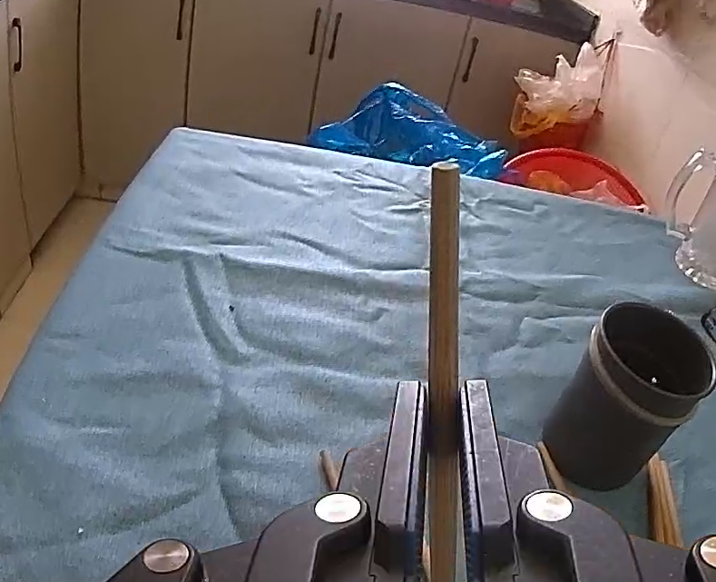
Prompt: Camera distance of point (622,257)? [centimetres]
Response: 55.7

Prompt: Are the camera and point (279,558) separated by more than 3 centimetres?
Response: Yes.

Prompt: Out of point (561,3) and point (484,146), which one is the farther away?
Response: point (561,3)

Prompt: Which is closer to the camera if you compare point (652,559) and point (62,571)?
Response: point (652,559)

